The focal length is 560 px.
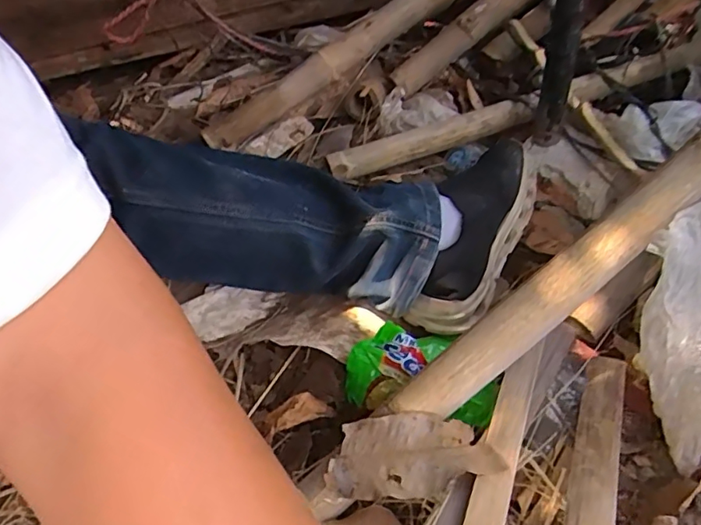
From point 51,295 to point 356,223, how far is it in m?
0.38

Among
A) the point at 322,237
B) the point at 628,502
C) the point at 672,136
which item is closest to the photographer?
the point at 628,502

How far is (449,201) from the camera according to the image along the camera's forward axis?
588mm

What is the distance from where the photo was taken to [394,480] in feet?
1.29

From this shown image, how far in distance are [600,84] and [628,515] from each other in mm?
652

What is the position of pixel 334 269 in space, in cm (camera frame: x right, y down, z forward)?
(-1.6, 0.6, 54.4)

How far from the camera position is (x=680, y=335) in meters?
0.41

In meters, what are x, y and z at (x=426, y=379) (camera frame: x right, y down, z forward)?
(0.058, 0.089, 0.420)

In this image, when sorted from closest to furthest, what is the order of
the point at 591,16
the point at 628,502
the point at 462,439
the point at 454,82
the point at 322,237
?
the point at 462,439 < the point at 628,502 < the point at 322,237 < the point at 454,82 < the point at 591,16

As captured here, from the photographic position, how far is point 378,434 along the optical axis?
0.42 metres

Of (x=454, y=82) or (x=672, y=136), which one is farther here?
(x=454, y=82)

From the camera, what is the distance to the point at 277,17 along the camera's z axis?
103.1 cm

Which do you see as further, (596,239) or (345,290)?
(345,290)

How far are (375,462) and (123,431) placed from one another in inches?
10.44

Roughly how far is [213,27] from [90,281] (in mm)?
775

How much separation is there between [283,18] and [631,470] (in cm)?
91.9

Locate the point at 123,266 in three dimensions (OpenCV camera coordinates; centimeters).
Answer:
(-7.9, 0.1, 19.7)

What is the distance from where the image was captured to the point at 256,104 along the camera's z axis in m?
0.77

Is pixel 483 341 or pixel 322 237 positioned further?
pixel 322 237

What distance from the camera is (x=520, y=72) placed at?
3.337ft

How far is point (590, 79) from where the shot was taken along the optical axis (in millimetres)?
858

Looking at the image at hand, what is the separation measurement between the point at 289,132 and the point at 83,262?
606 millimetres

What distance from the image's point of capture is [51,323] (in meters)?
0.17
